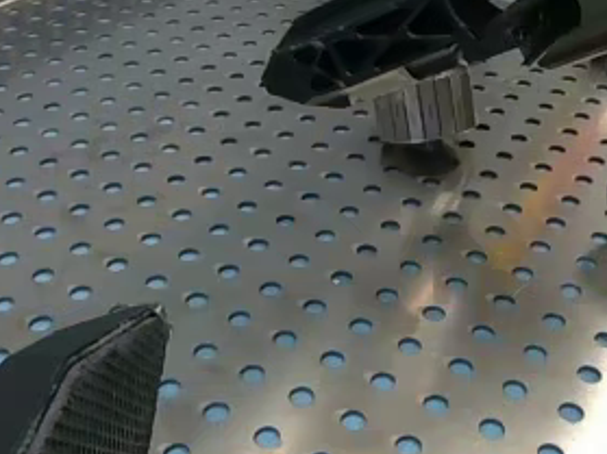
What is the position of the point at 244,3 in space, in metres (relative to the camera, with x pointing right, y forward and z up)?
(-0.029, 0.442, 0.115)

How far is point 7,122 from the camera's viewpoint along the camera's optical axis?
34.4cm

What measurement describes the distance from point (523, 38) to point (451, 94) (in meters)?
0.061

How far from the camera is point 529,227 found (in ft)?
0.919

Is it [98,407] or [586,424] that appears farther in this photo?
[586,424]

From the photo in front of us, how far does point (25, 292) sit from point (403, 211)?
0.402 ft

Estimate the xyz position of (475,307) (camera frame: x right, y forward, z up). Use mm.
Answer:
(51, 253, -24)

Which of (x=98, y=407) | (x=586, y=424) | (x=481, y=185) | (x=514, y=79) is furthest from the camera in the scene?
(x=514, y=79)

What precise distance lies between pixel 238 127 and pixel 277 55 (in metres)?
0.061

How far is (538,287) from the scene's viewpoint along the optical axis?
0.258 meters

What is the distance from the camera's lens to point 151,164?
320 mm

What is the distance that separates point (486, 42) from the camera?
24.0 cm

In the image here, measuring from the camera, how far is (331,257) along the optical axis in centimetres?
27.3

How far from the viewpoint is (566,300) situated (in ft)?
0.833

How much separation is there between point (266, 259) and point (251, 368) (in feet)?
0.151

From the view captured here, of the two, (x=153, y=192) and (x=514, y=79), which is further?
(x=514, y=79)

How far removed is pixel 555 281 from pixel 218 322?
102 mm

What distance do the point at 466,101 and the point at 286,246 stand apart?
3.55 inches

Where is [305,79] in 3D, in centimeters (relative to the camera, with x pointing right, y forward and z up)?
(0.1, 27.9, 4.8)

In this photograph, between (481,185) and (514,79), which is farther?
(514,79)

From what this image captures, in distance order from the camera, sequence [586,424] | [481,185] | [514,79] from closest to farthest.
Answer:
[586,424], [481,185], [514,79]

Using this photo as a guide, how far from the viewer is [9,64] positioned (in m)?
0.384

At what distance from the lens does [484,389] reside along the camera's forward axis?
0.228 m
